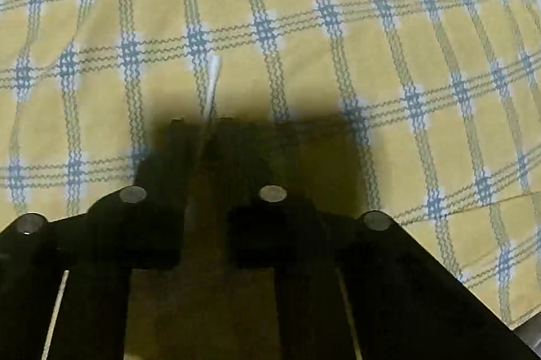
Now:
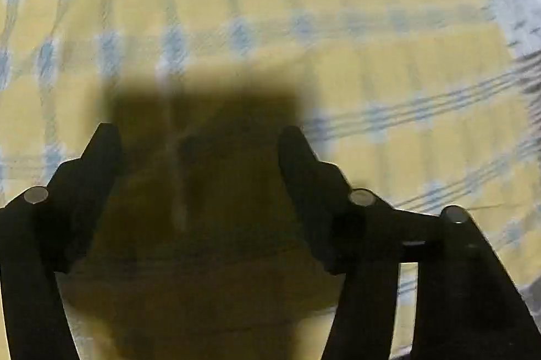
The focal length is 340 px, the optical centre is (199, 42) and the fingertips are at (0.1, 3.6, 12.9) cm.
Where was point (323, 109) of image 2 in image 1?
[357, 98]
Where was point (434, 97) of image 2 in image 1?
[472, 78]
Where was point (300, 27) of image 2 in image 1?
[325, 15]
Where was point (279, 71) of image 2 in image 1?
[308, 62]
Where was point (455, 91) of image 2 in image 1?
[494, 71]
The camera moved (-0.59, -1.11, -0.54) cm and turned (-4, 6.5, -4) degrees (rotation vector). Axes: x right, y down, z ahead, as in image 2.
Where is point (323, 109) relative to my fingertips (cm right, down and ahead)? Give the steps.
Match in image 1: (357, 98)
Lens distortion: large, but it mostly cancels out here
With the camera's turn undone = (357, 98) rotated by (4, -6.5, 4) degrees = (308, 81)
Disparity in y = 81 - 109 = -28 px
Pixels from centre = 81 - 42 = 39 px
Depth = (focal length * move down - pixels from centre * move ahead) / disparity = (340 * (-1.11) - 39 * (-0.54)) / (-28) = (-377.4 - (-21.06)) / (-28) = -356.34 / (-28) = 12.7 cm
Right of the camera ≈ 4.9 cm
Down from the camera ≈ 2.7 cm
Offset = (right, down, depth) - fingertips = (4.9, 2.7, 12.7) - (0.1, 3.6, 12.9) = (4.8, -0.9, -0.2) cm
Between the fingers? maybe
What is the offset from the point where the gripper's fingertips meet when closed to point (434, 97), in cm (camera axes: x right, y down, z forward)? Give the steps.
Match in image 1: (472, 78)
Lens distortion: too large to triangulate
Depth by eye ≈ 13.7 cm
Right of the camera ≈ 11.6 cm
Down from the camera ≈ 2.7 cm
Offset = (right, down, depth) - fingertips = (11.6, 2.7, 13.7) - (0.1, 3.6, 12.9) = (11.5, -0.9, 0.8) cm
Between the fingers? no
